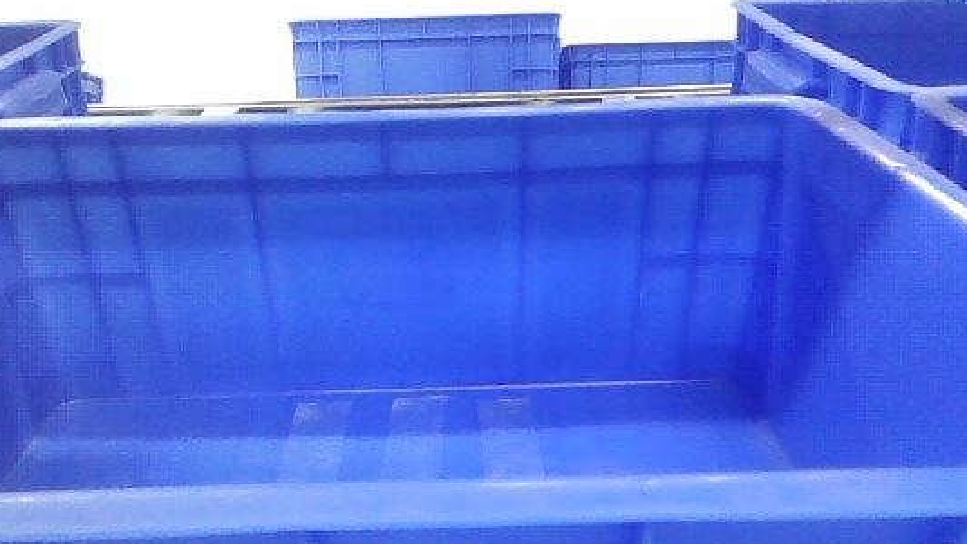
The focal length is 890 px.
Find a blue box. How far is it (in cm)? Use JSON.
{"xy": [432, 53], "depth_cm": 141.9}
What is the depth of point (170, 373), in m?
0.51
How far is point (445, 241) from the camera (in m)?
0.47
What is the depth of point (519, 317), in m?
0.49
